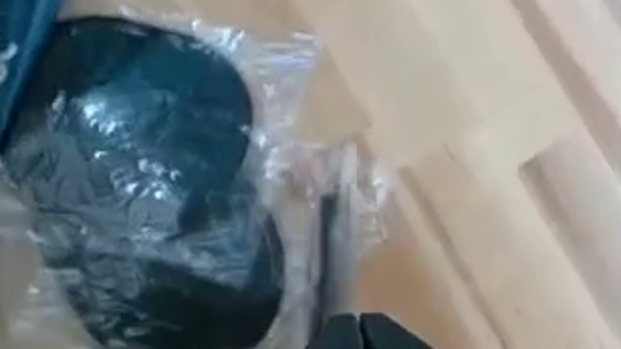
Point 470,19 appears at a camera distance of 29 centimeters.
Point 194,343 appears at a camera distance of 21 centimeters.
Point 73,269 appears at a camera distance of 21 centimeters.
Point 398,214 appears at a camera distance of 26 centimeters.
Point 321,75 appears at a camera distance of 27 centimeters.
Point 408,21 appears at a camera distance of 28 centimeters.
